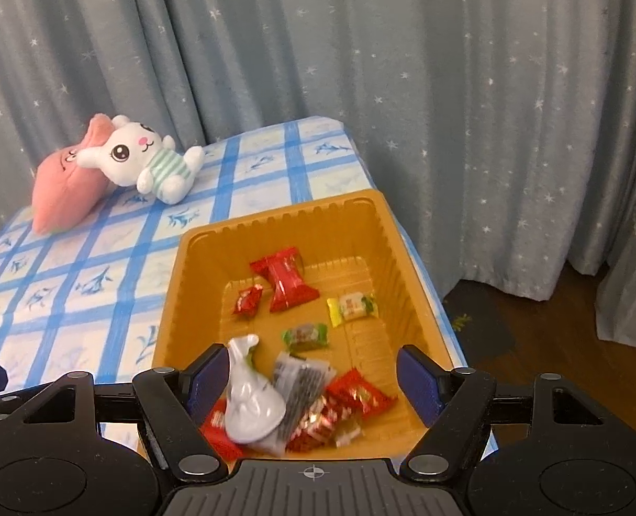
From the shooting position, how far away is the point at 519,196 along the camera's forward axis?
1015 mm

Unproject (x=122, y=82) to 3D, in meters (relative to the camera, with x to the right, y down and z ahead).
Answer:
(-0.382, -0.344, 0.643)

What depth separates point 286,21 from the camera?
2.243 ft

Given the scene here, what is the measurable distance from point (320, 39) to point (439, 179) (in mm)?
457

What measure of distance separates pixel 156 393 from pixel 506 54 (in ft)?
3.247

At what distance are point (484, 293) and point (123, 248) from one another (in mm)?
1159

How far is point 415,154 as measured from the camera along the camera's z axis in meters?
0.868

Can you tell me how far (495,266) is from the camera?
1.212 m

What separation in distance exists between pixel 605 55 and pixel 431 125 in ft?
1.654

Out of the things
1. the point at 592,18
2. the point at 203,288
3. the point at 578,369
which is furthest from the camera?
the point at 578,369

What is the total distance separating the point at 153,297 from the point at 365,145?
618mm

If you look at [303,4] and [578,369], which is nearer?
[303,4]

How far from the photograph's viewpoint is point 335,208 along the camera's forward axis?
0.400 m

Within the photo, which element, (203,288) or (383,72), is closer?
(203,288)

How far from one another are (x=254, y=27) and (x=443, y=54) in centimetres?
41.2

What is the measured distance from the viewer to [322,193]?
52.7 cm

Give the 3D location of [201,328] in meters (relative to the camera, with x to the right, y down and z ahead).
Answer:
(-0.108, 0.065, 0.349)

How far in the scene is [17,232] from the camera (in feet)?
2.189

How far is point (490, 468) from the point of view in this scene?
0.176 ft

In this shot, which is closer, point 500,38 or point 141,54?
point 141,54

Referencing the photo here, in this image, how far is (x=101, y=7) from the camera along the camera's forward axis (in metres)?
0.533

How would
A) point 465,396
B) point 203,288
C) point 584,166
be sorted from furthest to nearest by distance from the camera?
point 584,166, point 203,288, point 465,396

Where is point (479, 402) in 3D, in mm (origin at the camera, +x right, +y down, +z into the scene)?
(36, 32, 77)
